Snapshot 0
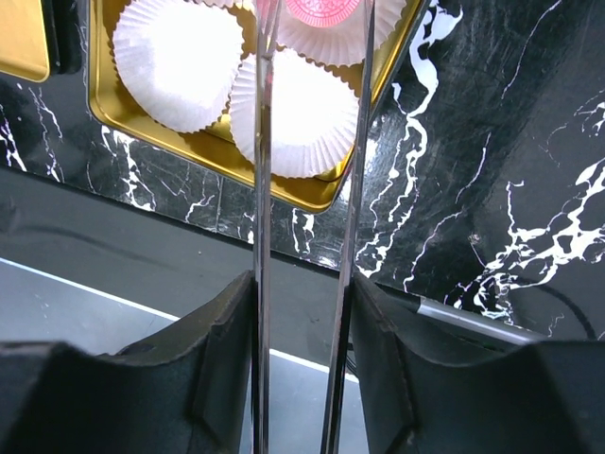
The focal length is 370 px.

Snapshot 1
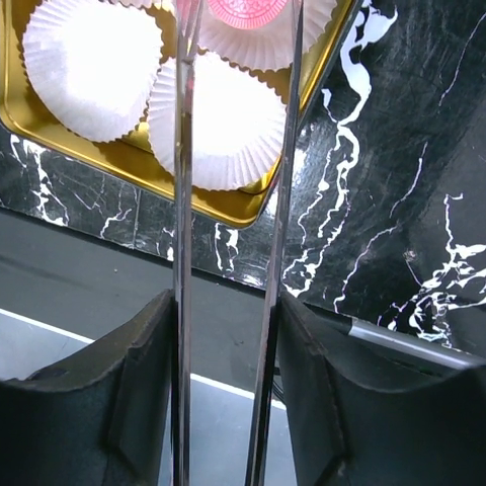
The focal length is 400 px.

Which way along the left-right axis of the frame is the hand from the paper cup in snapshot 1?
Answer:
Right
